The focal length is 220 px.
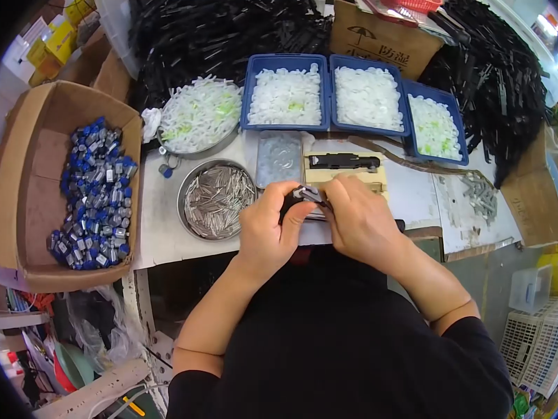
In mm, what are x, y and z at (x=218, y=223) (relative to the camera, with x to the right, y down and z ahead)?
(-100, 23, 343)

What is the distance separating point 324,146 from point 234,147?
162mm

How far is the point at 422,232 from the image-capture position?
12.75 inches

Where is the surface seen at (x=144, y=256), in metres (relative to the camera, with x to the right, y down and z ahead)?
(-0.256, 0.086, 0.343)

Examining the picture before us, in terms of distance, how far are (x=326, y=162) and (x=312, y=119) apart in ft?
0.257

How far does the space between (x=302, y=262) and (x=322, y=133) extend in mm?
693

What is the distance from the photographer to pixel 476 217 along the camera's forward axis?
0.317 m

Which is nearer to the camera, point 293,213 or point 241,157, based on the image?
point 293,213

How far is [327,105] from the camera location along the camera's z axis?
320mm

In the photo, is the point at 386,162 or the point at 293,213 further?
the point at 386,162

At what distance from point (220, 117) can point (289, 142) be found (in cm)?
13.2

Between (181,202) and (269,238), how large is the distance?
0.224 meters

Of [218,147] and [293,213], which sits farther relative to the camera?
[218,147]

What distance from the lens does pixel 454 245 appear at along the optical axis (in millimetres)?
309

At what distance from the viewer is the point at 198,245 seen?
0.343m

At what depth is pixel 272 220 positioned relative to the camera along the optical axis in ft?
0.677

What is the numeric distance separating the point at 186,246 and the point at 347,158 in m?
0.305

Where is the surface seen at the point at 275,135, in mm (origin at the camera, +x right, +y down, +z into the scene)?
(-7, -130, 362)

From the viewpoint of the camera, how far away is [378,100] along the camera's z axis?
0.327 meters

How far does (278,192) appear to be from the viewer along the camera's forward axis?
0.207 meters

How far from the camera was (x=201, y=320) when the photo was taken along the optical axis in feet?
0.828
